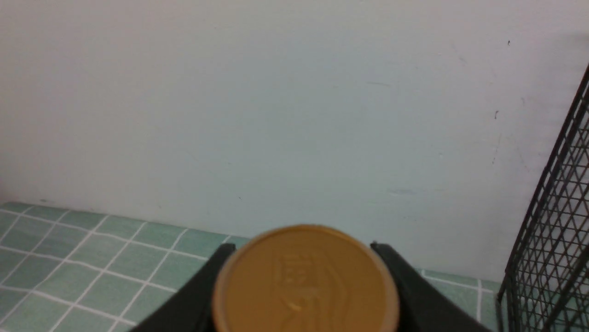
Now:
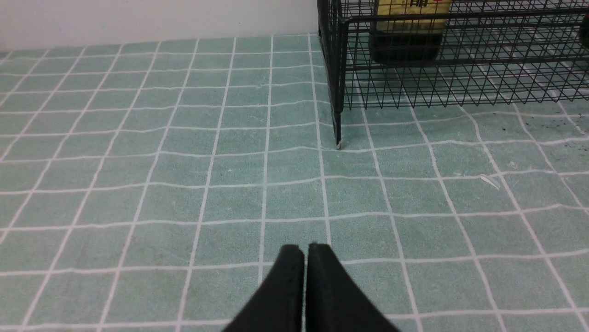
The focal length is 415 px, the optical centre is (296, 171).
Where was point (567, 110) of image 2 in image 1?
out of view
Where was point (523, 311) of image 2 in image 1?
out of view
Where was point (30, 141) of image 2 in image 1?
out of view
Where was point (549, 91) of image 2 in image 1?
out of view
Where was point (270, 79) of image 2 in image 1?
out of view
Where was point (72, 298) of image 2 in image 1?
out of view
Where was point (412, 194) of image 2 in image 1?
out of view
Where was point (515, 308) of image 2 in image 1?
out of view
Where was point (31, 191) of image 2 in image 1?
out of view
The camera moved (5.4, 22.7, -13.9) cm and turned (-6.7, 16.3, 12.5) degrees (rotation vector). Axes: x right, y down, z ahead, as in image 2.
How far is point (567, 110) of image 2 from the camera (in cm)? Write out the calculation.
In image 1: out of view, so can't triangulate
Depth ≈ 45.5 cm
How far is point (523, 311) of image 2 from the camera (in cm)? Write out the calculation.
In image 1: out of view, so can't triangulate
Depth ≈ 28.1 cm
